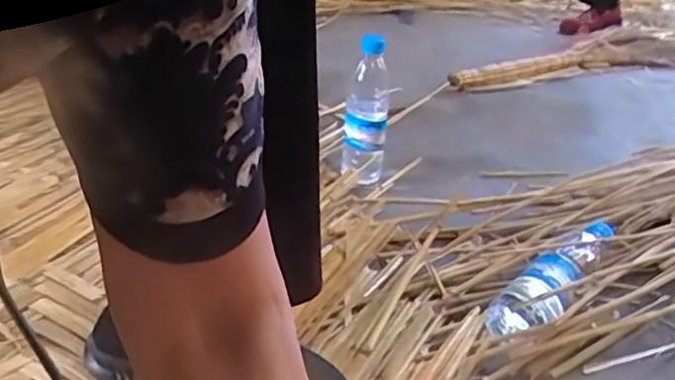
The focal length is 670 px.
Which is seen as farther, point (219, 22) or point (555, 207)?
point (555, 207)

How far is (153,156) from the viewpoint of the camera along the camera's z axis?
232 mm

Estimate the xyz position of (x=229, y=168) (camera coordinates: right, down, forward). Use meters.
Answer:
(-0.041, -0.008, 0.249)

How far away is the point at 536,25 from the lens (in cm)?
205.4

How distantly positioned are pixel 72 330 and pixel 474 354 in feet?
1.30

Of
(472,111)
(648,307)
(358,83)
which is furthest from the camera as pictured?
(472,111)

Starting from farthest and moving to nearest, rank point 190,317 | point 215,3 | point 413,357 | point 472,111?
point 472,111 > point 413,357 > point 190,317 > point 215,3

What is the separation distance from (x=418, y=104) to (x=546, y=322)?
2.258 ft

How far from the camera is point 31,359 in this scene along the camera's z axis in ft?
2.02

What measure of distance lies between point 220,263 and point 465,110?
1.10 m

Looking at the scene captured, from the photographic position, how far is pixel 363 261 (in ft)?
2.53

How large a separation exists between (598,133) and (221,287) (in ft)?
4.11

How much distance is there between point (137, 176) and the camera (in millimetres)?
237

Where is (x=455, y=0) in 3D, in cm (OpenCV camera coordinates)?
(39.4, -63.1, 221.4)

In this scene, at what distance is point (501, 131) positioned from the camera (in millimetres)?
1297

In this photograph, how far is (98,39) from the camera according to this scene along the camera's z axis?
217mm

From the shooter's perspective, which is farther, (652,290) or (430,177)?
(430,177)

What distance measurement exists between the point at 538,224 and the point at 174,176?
780 mm

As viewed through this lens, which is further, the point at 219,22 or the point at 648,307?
the point at 648,307

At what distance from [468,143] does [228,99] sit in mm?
1030

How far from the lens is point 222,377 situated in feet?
0.92

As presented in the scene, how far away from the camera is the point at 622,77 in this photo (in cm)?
160.5

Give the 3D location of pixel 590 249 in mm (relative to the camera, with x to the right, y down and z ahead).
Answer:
(289, 68, 760)
